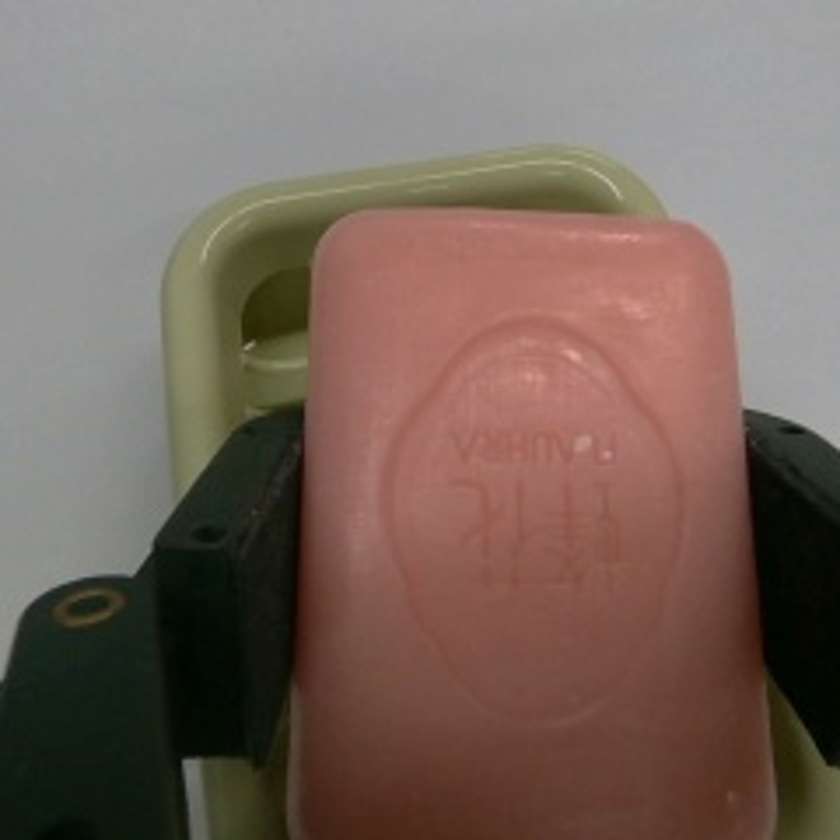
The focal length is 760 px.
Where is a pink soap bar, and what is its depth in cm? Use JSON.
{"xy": [530, 701], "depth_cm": 7.6}
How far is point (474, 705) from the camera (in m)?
0.076
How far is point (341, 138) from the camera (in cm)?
17.0
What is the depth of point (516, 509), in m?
0.080
